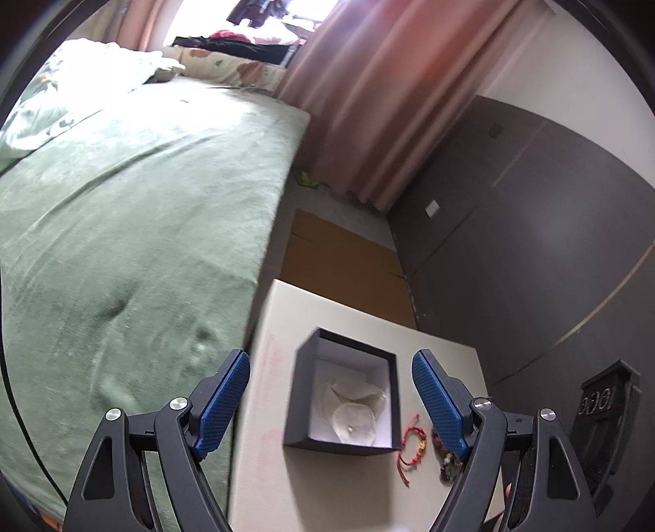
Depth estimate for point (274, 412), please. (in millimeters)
224 mm
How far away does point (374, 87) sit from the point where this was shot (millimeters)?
1066 mm
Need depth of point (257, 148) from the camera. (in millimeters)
601 mm
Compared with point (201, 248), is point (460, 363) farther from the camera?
yes
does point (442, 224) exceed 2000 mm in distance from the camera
no
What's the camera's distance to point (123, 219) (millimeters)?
261 mm
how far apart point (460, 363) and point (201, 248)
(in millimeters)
477 mm
